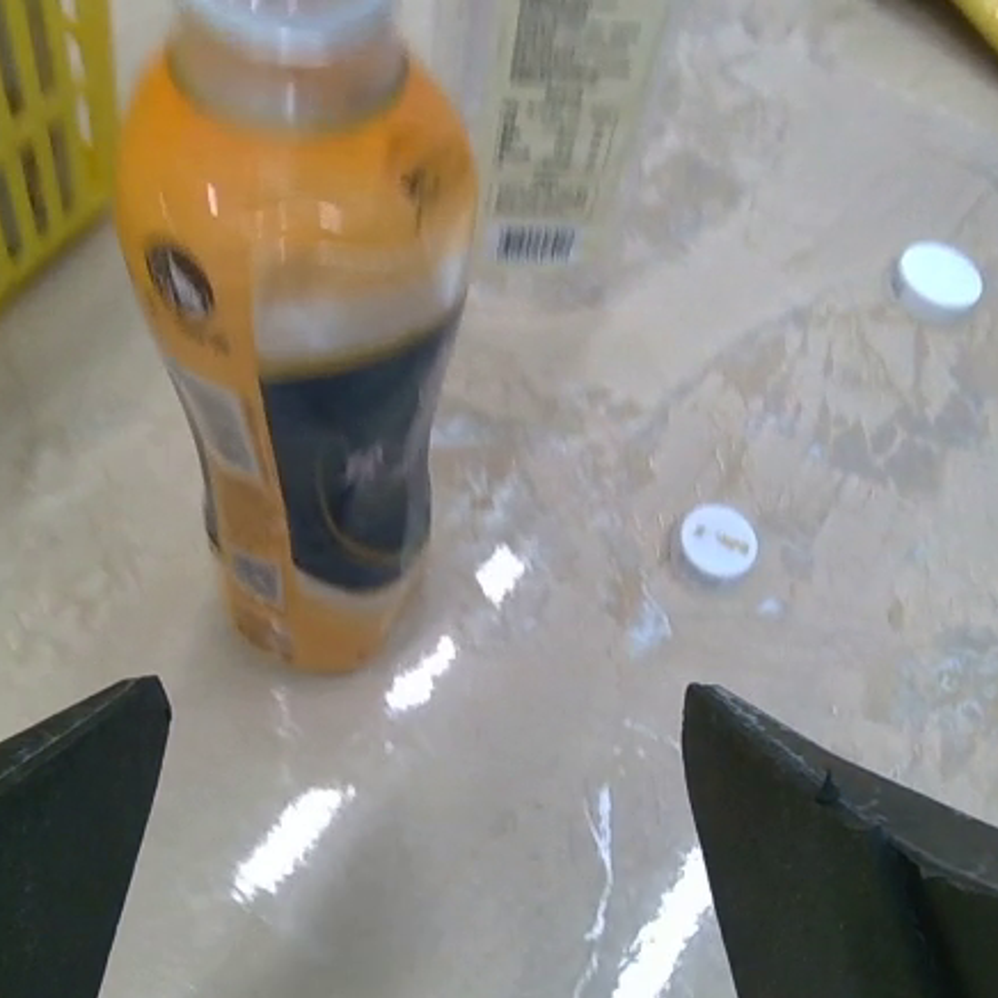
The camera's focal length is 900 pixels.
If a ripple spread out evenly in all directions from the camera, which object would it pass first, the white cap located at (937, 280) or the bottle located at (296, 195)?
the bottle
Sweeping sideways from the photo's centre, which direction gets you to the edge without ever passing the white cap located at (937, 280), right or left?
left
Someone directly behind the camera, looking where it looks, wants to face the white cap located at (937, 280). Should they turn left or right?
right
